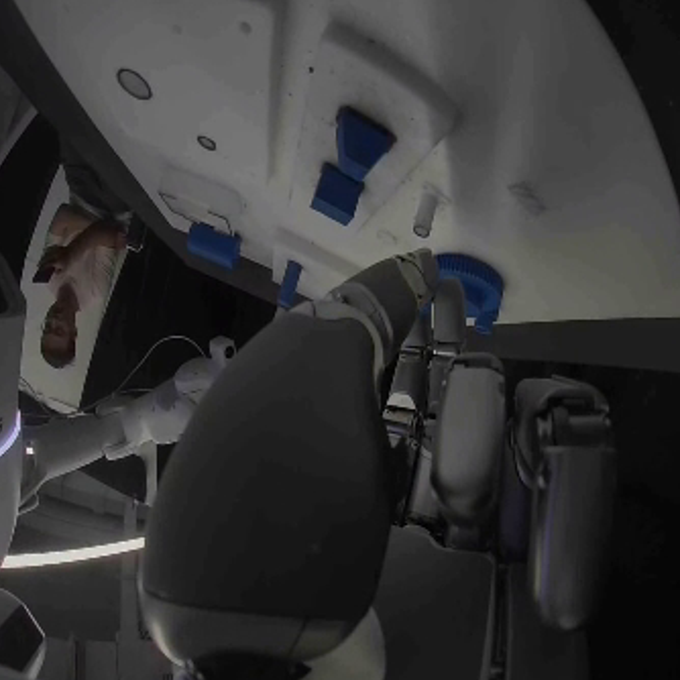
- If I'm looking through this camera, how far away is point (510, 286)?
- Somewhere near 16.9 centimetres.
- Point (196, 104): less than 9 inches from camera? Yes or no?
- Yes.
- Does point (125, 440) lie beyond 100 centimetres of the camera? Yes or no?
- No.
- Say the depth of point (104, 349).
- It's roughly 125.1 centimetres from the lens.
